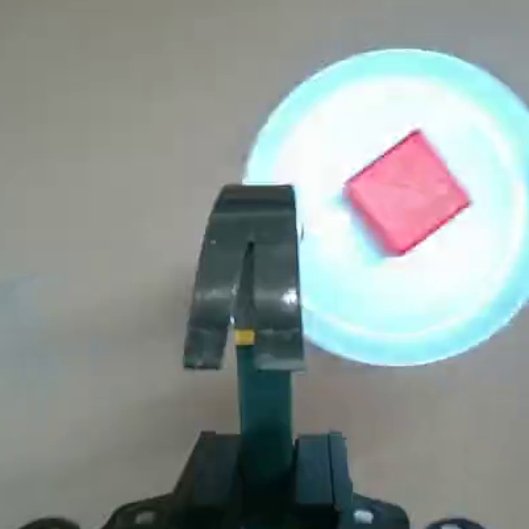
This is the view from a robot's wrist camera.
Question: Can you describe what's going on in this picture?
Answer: A dark gripper reaches in from the bottom of the view over a plain greyish-brown surface. To its right is a round, pale blue plate that looks very bright, with a reddish-pink block resting on it.

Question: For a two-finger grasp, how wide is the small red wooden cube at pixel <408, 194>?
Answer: 5.1 cm.

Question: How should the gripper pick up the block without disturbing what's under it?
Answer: Grip opposite sides gently, then lift straight up.

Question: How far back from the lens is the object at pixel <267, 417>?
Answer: 12.0 cm.

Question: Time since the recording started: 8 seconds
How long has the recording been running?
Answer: 8 seconds

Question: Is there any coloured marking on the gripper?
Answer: Yes, there is a small yellow-orange band near the middle of the dark gripper.

